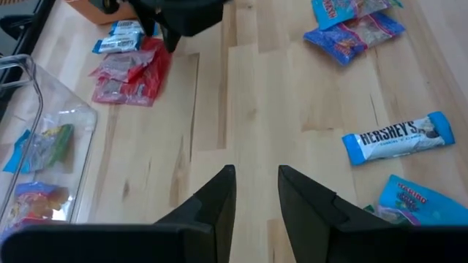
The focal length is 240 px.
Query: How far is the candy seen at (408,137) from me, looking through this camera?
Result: Around 224 mm.
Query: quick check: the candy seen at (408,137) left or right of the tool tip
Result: The answer is right.
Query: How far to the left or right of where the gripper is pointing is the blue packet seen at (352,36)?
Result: 129 mm to the right, more or less.
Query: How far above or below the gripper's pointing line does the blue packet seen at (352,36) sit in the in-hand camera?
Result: Around 68 mm up, I think.
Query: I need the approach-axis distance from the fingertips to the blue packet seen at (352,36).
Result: Close to 209 mm.
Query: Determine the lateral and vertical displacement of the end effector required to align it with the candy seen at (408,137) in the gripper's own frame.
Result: Shift 154 mm to the right and 25 mm down.
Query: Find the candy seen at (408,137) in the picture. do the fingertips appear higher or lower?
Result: In the picture, the fingertips appear lower than the candy seen at (408,137).
